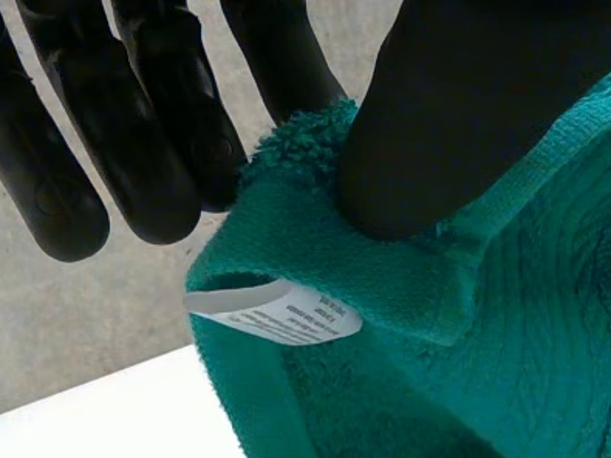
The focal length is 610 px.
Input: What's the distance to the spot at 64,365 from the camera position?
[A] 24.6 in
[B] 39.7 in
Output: [A] 24.6 in
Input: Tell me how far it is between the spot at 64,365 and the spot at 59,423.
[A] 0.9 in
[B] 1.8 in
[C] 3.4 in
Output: [C] 3.4 in
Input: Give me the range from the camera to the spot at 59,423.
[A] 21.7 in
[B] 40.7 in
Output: [A] 21.7 in
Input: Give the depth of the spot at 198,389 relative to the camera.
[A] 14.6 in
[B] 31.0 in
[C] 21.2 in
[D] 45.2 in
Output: [C] 21.2 in
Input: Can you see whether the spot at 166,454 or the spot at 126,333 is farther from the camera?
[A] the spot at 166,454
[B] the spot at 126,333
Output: [B] the spot at 126,333
